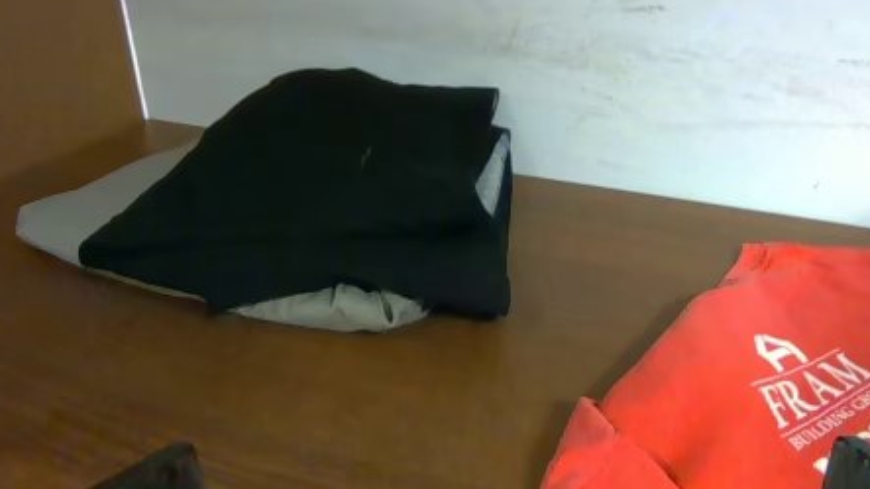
**With the gripper held still, toward which side of the image should the dark garment at (x=315, y=199) be moved to come in line with it?**
right

**Would a 0.6 m advance of the gripper push its fingertips past the spot where they're even with the dark garment at (x=315, y=199)? Return a boolean.**
true

